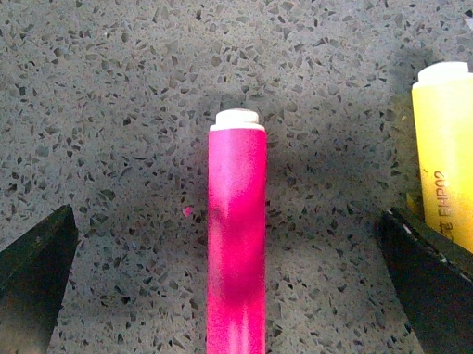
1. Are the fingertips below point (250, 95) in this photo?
yes
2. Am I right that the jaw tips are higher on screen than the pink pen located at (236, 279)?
yes
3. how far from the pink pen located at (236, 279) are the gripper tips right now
1.6 cm
